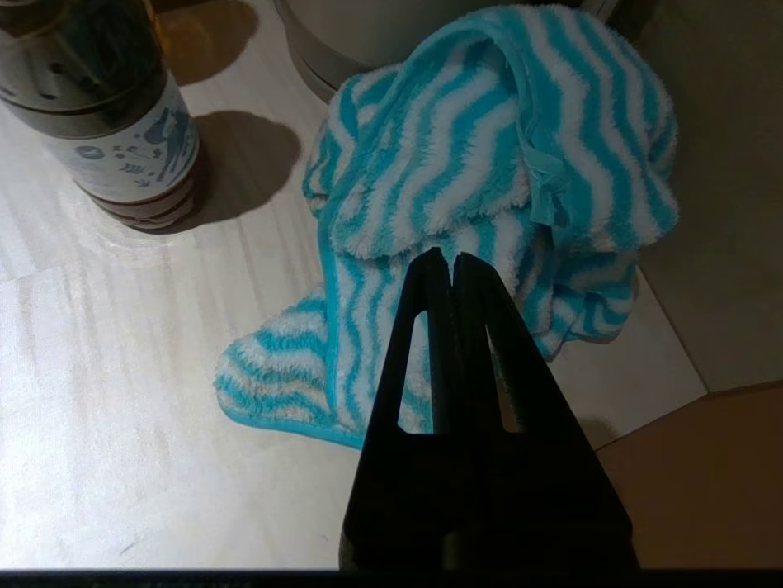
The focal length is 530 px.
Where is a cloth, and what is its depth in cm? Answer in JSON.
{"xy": [493, 155], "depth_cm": 20.0}
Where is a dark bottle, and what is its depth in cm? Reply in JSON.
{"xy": [60, 49], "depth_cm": 18.4}
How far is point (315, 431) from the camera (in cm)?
27.8
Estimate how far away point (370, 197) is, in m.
0.23
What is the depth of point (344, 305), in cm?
26.2
